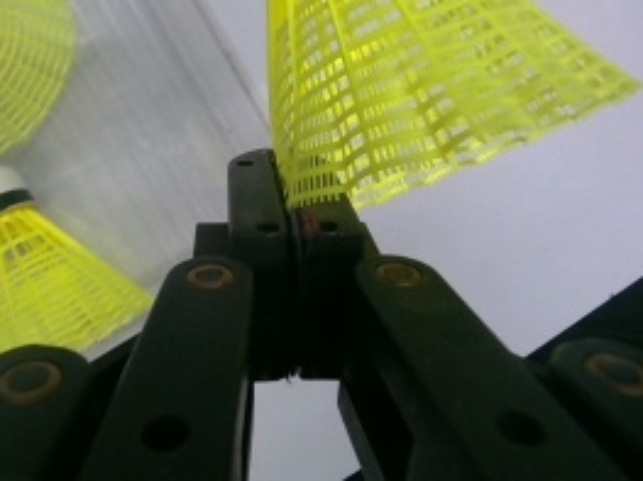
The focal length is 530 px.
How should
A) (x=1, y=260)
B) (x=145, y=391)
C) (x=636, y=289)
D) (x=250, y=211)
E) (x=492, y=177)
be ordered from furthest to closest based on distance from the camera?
1. (x=636, y=289)
2. (x=492, y=177)
3. (x=1, y=260)
4. (x=250, y=211)
5. (x=145, y=391)

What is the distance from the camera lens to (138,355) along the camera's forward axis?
61 mm

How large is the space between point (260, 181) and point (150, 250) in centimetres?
13.5

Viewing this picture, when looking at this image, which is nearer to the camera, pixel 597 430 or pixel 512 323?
pixel 597 430

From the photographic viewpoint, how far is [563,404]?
2.63 inches

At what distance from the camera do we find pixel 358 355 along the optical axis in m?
0.085

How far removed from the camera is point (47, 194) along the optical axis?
0.680 ft

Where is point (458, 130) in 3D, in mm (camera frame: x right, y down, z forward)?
(23, -19, 93)

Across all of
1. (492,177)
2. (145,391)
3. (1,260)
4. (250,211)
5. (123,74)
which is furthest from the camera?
(492,177)

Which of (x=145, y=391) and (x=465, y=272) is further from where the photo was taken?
(x=465, y=272)

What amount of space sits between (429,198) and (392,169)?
17.1 centimetres

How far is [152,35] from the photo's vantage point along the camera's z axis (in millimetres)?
211

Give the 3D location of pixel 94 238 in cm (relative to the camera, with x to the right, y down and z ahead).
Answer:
(-9.7, -0.1, 21.6)

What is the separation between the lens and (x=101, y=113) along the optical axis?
0.209 metres

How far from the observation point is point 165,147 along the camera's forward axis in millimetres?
220

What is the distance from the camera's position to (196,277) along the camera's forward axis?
7.8 cm

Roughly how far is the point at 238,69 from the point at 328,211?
0.495 feet

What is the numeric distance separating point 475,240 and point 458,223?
13mm

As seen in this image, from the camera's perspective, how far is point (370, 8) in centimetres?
9.3

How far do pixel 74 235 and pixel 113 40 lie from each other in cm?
8.3

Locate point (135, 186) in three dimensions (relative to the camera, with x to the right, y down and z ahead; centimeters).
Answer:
(-8.0, -2.3, 21.8)

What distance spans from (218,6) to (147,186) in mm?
82

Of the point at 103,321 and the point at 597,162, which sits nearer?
the point at 103,321
